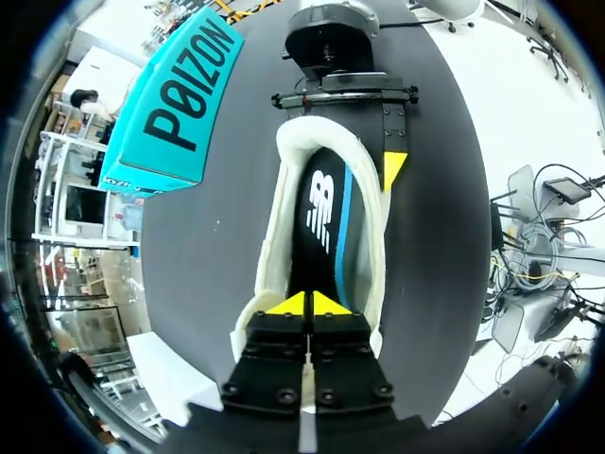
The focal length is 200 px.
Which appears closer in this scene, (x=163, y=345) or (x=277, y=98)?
(x=277, y=98)

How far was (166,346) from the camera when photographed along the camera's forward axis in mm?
341

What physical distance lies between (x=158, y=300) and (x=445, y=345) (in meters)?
0.558

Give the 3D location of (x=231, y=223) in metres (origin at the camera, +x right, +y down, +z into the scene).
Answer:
(-0.106, 0.001, 0.267)

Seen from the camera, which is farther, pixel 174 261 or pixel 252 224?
pixel 174 261

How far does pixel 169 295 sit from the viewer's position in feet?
1.090

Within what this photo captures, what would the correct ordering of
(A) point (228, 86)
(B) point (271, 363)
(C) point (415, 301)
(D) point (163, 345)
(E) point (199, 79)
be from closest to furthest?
1. (B) point (271, 363)
2. (C) point (415, 301)
3. (E) point (199, 79)
4. (A) point (228, 86)
5. (D) point (163, 345)

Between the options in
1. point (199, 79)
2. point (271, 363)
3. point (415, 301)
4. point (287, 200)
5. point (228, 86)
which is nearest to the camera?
point (271, 363)

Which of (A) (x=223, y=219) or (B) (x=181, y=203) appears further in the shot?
(B) (x=181, y=203)

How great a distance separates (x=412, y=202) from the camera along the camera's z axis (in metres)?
0.179

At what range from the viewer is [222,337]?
0.264 m

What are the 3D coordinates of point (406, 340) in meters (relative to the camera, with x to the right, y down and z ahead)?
(0.108, 0.126, 0.167)

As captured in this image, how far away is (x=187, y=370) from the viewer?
0.930 feet

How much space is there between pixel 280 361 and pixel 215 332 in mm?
284

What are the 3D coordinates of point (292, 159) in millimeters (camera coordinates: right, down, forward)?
(-9, -41, 126)

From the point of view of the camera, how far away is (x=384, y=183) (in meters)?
0.157

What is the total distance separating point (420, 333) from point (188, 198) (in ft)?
1.321

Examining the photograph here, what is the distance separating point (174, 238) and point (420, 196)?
407 mm

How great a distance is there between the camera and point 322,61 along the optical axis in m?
0.130

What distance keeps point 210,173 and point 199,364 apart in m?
0.381

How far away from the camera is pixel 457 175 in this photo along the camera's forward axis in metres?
0.160

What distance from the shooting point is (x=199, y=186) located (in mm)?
304

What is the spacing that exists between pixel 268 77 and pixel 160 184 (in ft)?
0.889
